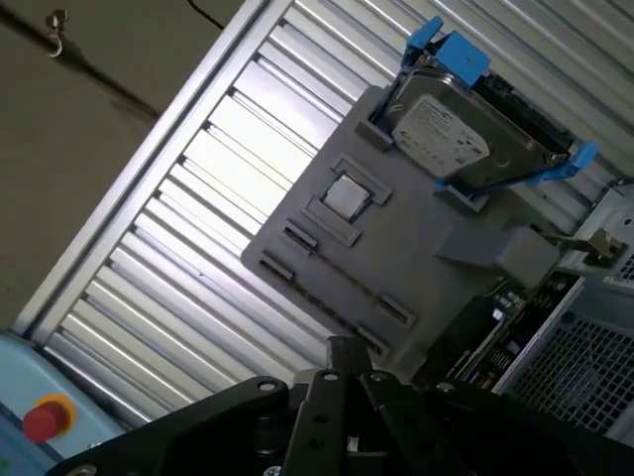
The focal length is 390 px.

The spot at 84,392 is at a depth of 37.3 centimeters.
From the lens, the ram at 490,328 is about 29.5 centimeters away.
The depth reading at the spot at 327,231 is 35.9 centimeters.
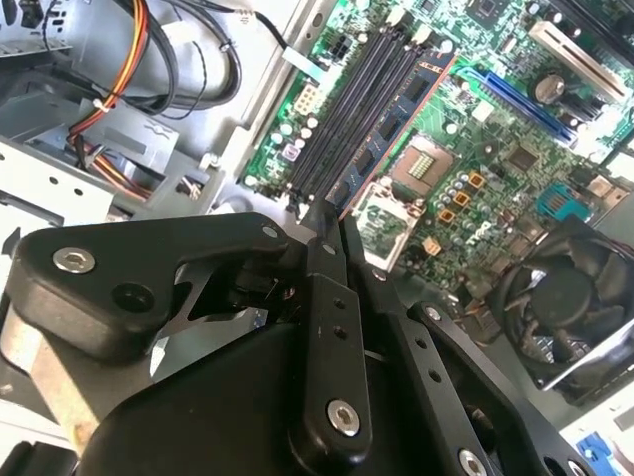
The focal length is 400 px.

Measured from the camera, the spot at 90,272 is 6.8 centimeters away.
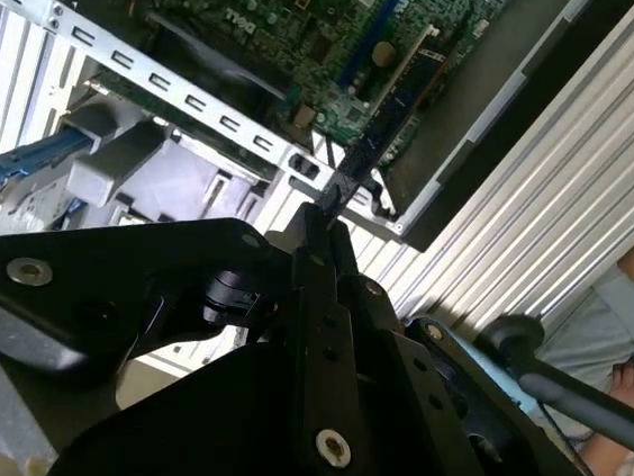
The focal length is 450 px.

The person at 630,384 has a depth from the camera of 88.9 centimeters.
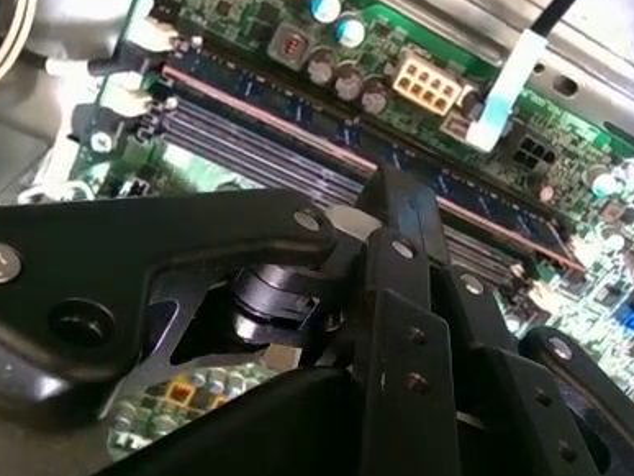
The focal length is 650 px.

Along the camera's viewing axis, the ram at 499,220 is 18.9 centimeters out.
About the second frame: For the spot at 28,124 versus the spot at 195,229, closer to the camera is the spot at 195,229.
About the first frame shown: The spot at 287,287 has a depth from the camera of 36.3 centimeters.
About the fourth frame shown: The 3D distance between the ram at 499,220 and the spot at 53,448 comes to 14.7 centimeters.
